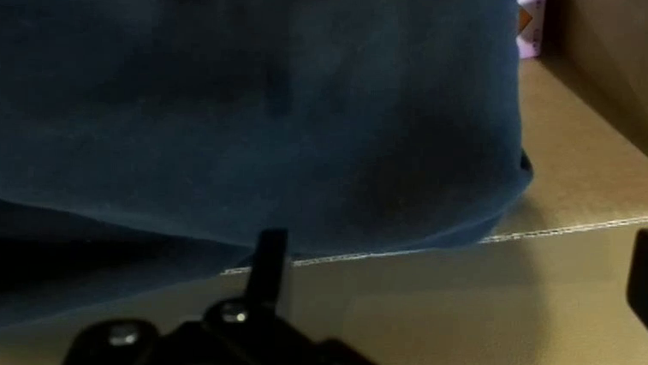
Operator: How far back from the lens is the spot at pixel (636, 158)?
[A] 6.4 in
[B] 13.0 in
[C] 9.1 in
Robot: B
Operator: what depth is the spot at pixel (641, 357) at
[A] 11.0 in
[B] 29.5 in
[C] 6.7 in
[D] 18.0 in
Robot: A
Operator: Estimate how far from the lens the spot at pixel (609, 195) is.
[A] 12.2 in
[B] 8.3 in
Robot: A
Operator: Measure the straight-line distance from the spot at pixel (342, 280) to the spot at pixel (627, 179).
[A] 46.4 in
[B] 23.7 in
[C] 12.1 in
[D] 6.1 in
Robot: D
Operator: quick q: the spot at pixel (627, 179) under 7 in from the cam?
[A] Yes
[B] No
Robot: B
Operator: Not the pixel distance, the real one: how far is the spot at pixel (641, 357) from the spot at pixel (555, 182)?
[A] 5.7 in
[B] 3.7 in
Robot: B
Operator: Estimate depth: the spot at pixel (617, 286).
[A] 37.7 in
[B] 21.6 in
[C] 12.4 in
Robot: C
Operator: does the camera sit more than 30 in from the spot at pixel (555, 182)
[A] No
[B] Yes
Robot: A
